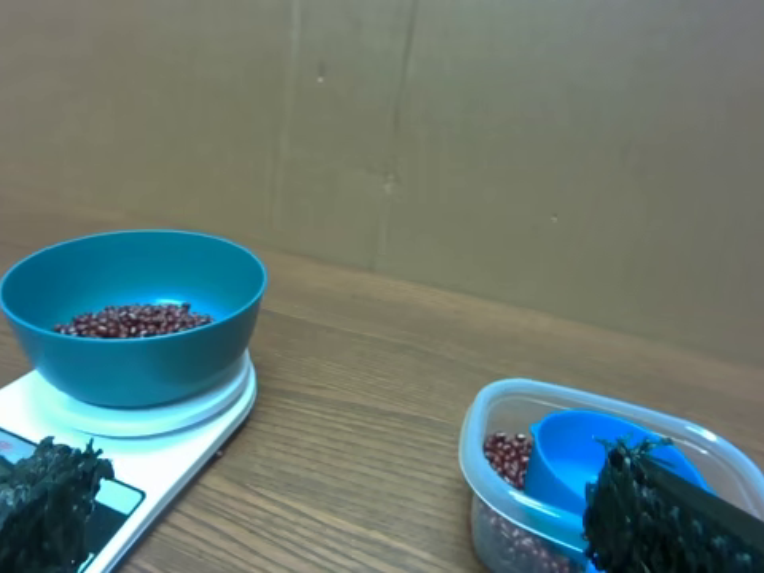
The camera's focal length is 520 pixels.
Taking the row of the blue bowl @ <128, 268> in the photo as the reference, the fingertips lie below it.
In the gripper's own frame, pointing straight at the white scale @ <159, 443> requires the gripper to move down.
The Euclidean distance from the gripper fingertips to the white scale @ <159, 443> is 25.7 centimeters.
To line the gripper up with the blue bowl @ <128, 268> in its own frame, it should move 17.9 centimeters left and 8.9 centimeters down.
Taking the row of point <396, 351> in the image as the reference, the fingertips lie below it.
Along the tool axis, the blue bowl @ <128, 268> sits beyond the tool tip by 30.8 centimeters.
